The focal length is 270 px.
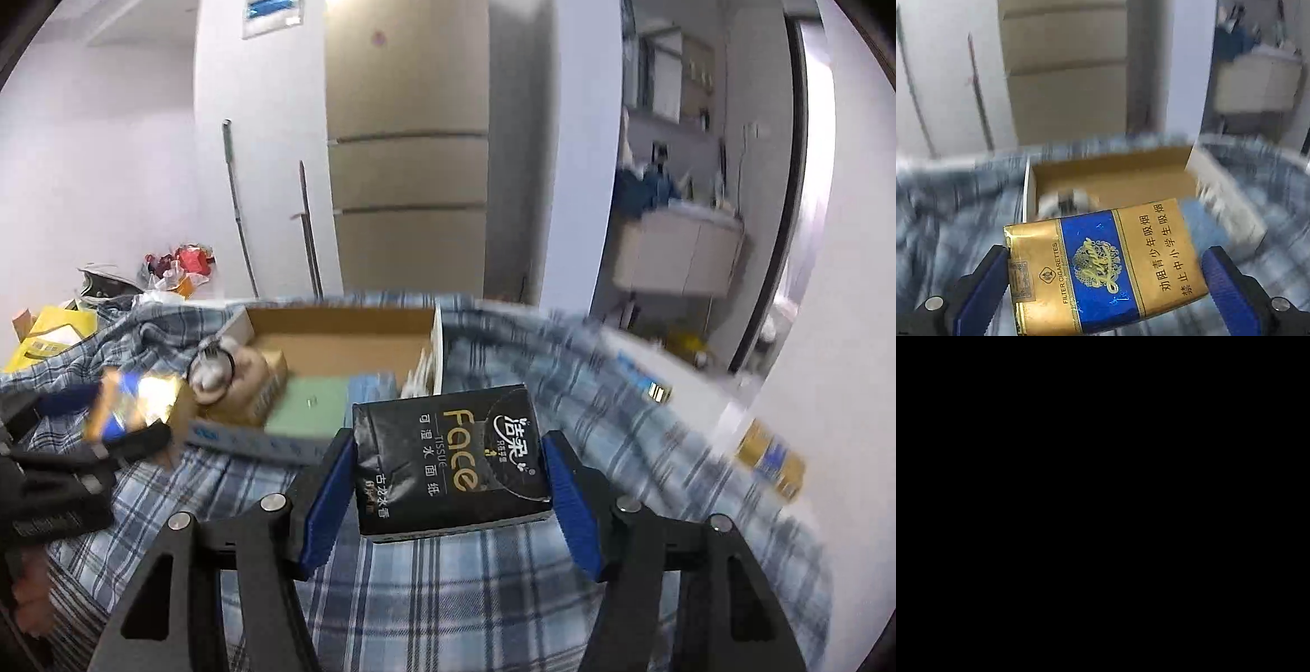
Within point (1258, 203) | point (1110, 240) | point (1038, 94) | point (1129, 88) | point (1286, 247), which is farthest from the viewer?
point (1129, 88)

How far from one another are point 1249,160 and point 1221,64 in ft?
3.81

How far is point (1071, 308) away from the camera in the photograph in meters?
0.10

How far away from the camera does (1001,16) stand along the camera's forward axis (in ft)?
2.84

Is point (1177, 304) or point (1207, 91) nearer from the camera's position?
point (1177, 304)

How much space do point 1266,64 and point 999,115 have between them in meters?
1.60

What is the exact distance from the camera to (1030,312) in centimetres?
9.2

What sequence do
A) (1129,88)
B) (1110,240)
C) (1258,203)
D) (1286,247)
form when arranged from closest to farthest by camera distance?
(1110,240) → (1286,247) → (1258,203) → (1129,88)

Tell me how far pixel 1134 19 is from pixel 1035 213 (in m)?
1.46

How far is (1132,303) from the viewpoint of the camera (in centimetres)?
9.8

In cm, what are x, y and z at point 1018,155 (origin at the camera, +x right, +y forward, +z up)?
(-13.9, 42.6, 2.1)

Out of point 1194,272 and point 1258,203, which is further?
point 1258,203

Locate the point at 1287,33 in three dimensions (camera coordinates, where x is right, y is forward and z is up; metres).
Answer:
(1.419, 1.512, 1.057)

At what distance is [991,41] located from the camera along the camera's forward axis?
1305 millimetres

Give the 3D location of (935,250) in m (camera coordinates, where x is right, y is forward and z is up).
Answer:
(-0.188, 0.248, -0.091)

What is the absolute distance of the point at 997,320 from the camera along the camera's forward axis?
203 millimetres

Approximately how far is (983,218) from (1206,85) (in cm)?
132.6

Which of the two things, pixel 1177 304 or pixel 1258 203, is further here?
pixel 1258 203

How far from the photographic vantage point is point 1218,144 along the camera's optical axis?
0.39 meters

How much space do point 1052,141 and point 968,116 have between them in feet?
2.32

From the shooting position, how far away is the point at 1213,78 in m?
1.38

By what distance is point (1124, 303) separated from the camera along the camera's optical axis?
0.10 metres

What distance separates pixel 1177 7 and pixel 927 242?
127.8cm
